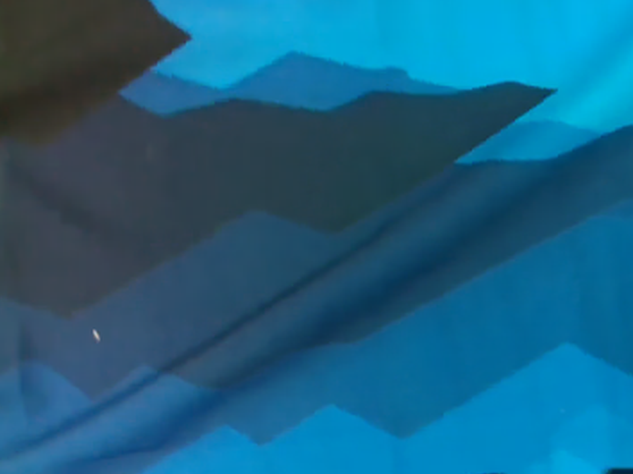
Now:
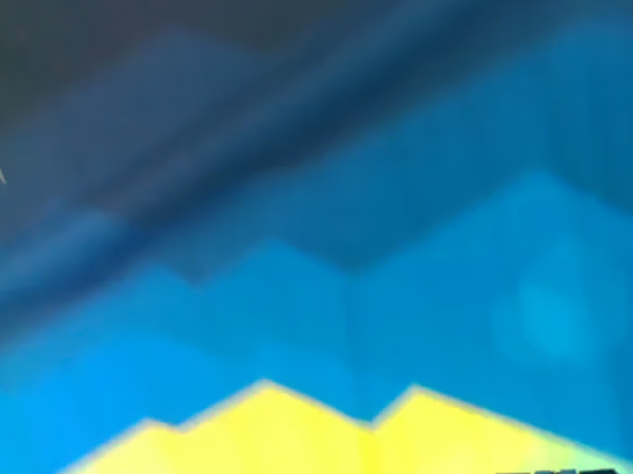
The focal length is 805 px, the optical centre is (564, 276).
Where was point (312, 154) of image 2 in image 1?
[364, 320]
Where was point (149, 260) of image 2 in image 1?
[214, 410]
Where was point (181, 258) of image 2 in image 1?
[242, 410]
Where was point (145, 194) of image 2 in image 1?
[216, 351]
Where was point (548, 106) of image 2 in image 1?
[576, 283]
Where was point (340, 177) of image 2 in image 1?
[388, 341]
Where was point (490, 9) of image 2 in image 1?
[527, 198]
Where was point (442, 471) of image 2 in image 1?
out of view
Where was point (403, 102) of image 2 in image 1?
[447, 276]
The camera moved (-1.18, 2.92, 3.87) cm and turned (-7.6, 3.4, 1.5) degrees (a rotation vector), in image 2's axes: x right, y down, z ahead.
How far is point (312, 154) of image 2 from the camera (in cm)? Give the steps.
In image 1: (364, 320)
Lens distortion: small
Without the rotation = (364, 320) rotated by (7.6, -3.4, -1.5) degrees = (312, 219)
Disparity in y = 219 - 154 = 65 px
Pixels from centre = 219 - 276 = -57 px
Depth = (focal length * move down - pixels from centre * move ahead) / disparity = (805 * 2.92 - (-57) * 3.87) / 65 = (2350.6 - (-220.59)) / 65 = 2571.19 / 65 = 39.6 cm
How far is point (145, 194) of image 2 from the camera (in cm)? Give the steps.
In image 1: (216, 351)
Lens distortion: small
Without the rotation = (216, 351) rotated by (7.6, -3.4, -1.5) degrees = (160, 254)
Disparity in y = 254 - 194 = 60 px
Pixels from centre = 254 - 276 = -22 px
Depth = (focal length * move down - pixels from centre * move ahead) / disparity = (805 * 2.92 - (-22) * 3.87) / 60 = (2350.6 - (-85.14)) / 60 = 2435.74 / 60 = 40.6 cm
